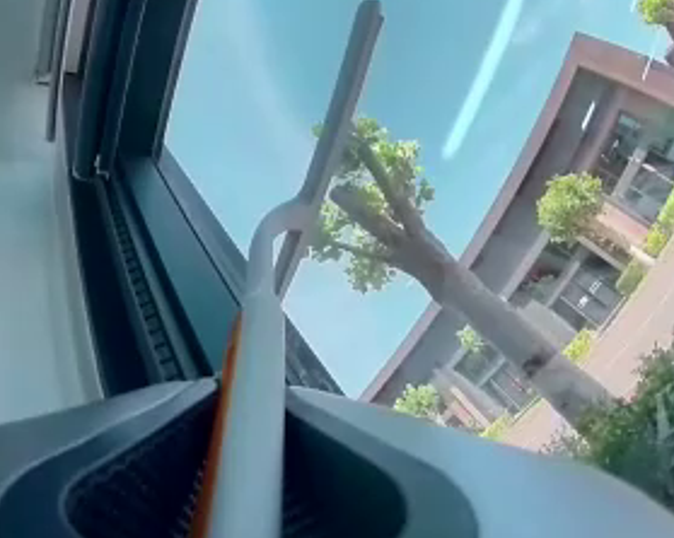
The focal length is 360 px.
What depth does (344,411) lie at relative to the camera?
0.293 ft

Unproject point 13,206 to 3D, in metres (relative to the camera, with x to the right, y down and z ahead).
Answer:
(-0.431, -0.071, 0.364)

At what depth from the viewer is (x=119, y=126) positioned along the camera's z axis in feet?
1.291

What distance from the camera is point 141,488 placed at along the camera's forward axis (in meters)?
0.069

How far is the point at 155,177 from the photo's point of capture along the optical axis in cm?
41.4

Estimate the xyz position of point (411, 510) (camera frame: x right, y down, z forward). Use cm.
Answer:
(1.3, 4.0, 5.7)

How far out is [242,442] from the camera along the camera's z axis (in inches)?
3.35

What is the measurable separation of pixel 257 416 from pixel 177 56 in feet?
1.401

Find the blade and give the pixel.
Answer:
(341, 119)

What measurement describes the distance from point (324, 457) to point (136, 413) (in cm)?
4.4

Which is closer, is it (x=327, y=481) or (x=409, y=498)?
(x=409, y=498)

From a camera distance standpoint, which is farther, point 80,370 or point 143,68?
point 143,68

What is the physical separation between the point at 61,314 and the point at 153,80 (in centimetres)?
29.5

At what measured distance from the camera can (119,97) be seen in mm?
368

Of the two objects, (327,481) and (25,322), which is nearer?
(327,481)

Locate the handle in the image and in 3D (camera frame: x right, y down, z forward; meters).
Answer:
(233, 490), at (-0.021, 0.051, 0.075)

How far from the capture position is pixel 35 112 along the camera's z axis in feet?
2.002

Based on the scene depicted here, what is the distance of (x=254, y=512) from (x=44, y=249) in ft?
1.390

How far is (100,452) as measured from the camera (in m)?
0.057
